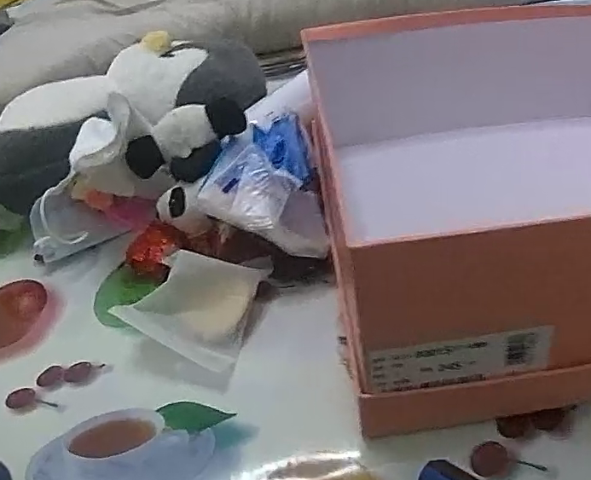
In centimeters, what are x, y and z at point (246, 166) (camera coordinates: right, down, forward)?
(-3.2, -4.9, 42.4)

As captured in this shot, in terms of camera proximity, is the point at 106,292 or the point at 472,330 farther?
the point at 106,292

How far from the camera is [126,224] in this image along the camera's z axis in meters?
0.52

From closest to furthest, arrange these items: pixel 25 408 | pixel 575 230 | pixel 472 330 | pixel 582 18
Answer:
pixel 575 230 < pixel 472 330 < pixel 25 408 < pixel 582 18

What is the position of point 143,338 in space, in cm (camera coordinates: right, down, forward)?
(-10.1, 6.5, 41.3)

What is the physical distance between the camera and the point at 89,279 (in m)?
0.48

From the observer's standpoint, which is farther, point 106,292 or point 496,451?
point 106,292

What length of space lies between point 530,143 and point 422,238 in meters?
0.35

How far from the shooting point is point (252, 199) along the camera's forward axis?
41.4 cm

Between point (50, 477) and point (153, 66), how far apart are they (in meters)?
0.38

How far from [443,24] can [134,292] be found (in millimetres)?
351

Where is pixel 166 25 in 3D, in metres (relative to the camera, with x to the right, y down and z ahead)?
(-0.161, -0.284, 0.785)

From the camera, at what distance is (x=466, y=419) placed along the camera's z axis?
316 millimetres

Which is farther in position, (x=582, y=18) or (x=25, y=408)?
(x=582, y=18)

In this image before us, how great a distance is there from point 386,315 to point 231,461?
0.12m

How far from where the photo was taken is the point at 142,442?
0.34 meters

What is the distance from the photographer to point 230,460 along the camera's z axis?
1.061 ft

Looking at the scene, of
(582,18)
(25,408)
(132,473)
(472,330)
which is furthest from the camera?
(582,18)

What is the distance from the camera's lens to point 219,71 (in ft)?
1.87

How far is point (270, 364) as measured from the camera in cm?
37.8

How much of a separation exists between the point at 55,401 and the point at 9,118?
0.29 m

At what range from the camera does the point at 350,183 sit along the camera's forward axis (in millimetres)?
537

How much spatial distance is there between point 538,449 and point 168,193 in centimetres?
32.3
